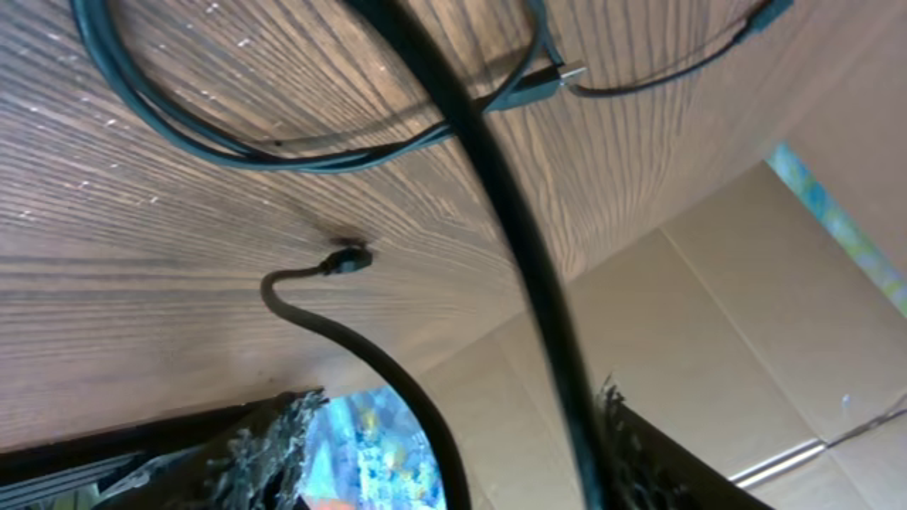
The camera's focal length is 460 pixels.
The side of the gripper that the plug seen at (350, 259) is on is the left.
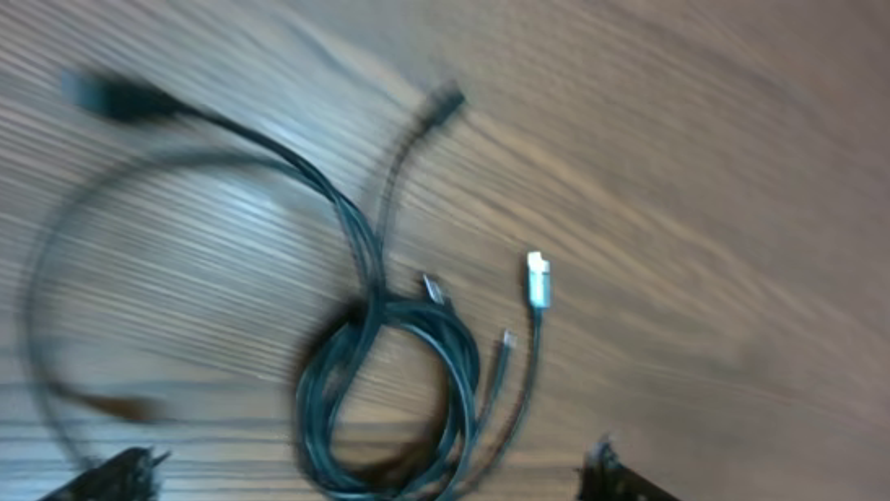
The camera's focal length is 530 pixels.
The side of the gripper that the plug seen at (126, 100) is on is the left.
